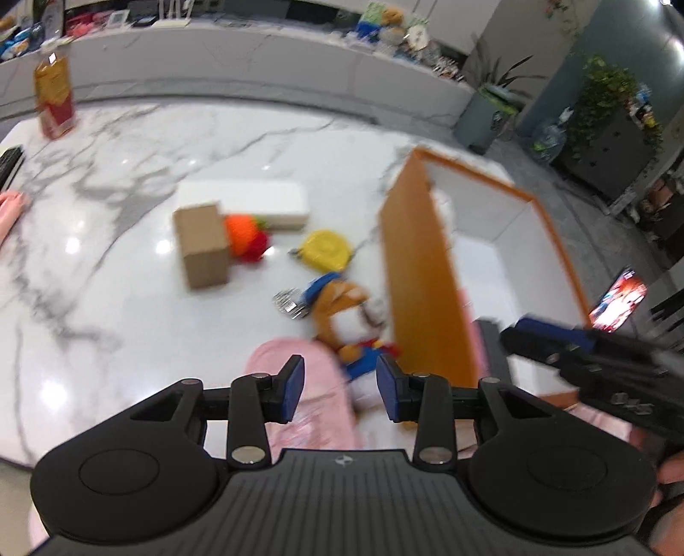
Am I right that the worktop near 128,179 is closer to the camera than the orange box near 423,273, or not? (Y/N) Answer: N
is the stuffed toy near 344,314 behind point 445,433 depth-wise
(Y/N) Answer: Y
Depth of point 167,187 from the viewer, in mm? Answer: 348 millimetres
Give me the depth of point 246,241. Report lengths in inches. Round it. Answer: 12 inches
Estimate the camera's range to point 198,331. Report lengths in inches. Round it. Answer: 11 inches
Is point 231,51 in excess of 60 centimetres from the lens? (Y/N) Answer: Y
